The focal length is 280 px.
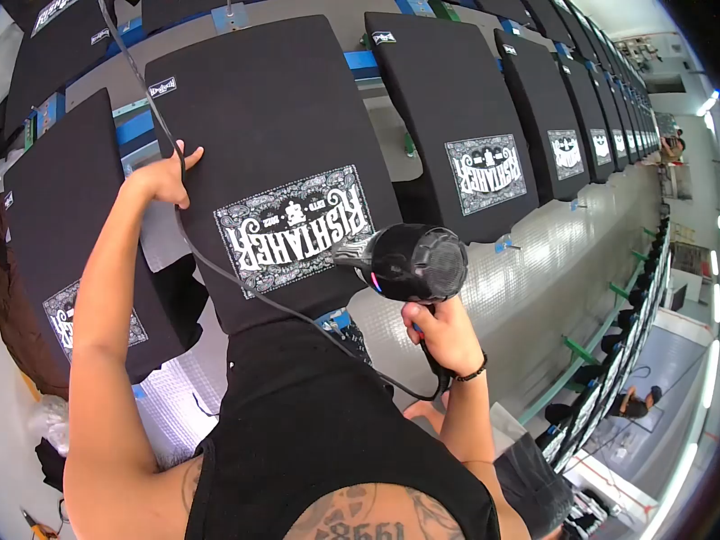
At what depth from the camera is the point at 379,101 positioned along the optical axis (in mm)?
1237

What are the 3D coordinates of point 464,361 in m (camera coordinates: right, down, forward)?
(0.120, 0.102, 0.286)

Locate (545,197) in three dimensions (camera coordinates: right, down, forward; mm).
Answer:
(604, -230, 726)

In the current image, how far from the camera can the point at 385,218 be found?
54.6 centimetres

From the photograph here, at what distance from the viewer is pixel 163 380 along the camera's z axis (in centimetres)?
114.5

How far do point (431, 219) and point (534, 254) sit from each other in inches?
71.94

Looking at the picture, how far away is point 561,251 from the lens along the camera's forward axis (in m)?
2.103

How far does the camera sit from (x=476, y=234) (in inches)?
25.72

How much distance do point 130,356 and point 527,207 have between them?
1.088 metres

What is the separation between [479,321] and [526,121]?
147.1 cm

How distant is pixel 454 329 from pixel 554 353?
3.032 meters

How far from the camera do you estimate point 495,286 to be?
1832 millimetres

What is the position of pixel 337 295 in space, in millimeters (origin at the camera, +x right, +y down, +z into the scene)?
(-47, 52, 568)

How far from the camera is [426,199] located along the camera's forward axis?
0.632 m

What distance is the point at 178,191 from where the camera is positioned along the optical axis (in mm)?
323

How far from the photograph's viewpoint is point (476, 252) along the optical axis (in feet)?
5.632

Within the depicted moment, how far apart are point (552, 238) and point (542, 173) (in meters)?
1.715
